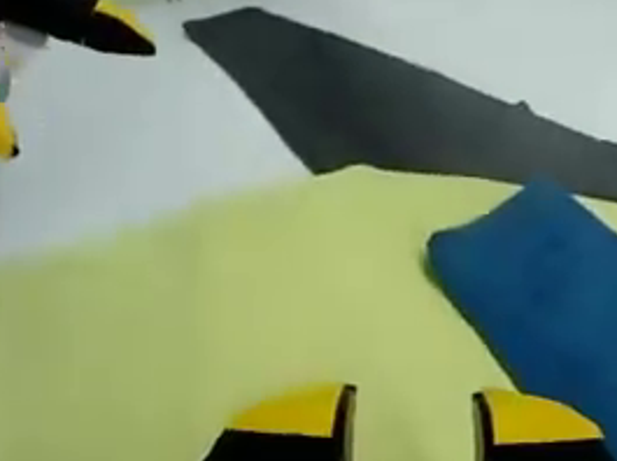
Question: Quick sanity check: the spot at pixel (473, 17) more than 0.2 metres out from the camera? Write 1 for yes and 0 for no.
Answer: 1

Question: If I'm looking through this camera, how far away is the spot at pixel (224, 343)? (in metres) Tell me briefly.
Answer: The estimated depth of the spot at pixel (224, 343) from the camera is 0.193 metres.

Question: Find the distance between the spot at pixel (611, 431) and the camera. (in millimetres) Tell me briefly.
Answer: The distance between the lens and the spot at pixel (611, 431) is 138 millimetres.

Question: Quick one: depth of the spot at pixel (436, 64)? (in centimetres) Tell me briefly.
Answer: Looking through the camera, the spot at pixel (436, 64) is about 35.7 centimetres away.

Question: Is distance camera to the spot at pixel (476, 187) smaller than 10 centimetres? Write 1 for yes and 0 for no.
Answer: 0

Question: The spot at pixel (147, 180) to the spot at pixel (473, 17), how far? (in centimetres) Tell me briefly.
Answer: Straight-line distance, the spot at pixel (147, 180) to the spot at pixel (473, 17): 35.0 centimetres.

